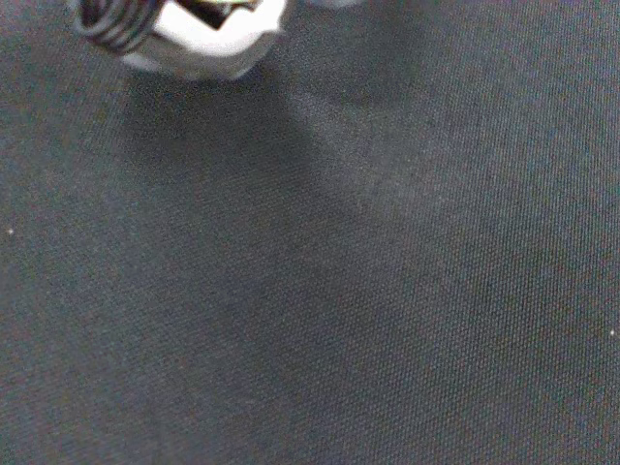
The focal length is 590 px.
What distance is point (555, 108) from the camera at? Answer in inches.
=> Approximately 5.5 inches.
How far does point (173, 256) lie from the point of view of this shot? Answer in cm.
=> Roughly 11.7 centimetres.
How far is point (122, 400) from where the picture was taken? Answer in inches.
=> Roughly 4.2 inches.
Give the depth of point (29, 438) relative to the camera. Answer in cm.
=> That's 10.3 centimetres.
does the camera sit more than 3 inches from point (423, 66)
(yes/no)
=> yes
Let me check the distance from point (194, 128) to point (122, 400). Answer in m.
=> Approximately 0.057 metres.
